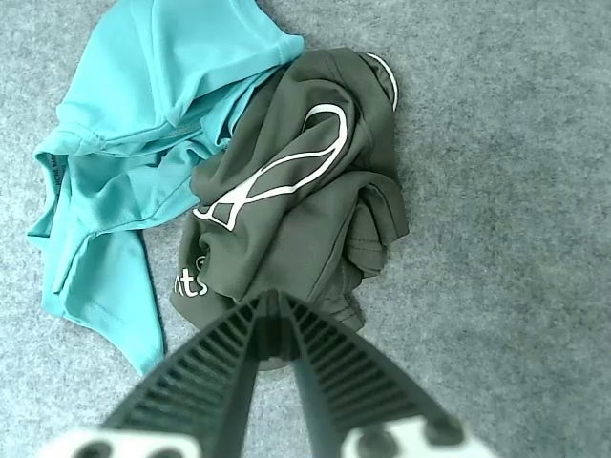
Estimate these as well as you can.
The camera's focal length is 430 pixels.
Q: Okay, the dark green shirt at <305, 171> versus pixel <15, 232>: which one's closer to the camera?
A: the dark green shirt at <305, 171>
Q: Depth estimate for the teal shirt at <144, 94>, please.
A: 0.237 m
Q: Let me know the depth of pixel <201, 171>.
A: 0.237 m
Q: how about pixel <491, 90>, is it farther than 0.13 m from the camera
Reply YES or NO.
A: YES
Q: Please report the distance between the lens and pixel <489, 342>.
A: 0.268 m
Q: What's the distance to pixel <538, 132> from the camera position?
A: 0.256 m
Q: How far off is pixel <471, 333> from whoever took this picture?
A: 0.268 m
